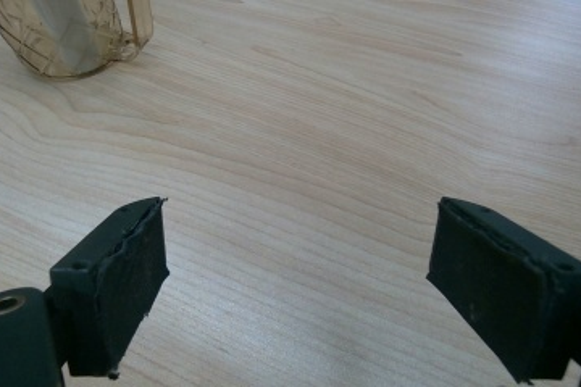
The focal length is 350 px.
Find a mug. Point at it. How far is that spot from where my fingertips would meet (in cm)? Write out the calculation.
Where the fingertips would meet: at (295, 213), depth ≈ 11.2 cm
Mug: at (71, 37), depth ≈ 21.4 cm
Forward = object depth - fingertip depth = 21.4 - 11.2 = 10.2 cm
Right of the fingertips ≈ -12.9 cm
Down from the fingertips ≈ -10.2 cm
Total distance = √(forward² + right² + down²) = √(10.2² + (-12.9)² + (-10.2)²) = 19.4 cm
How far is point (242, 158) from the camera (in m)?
0.197
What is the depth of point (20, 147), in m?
0.199
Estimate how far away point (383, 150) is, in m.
0.203
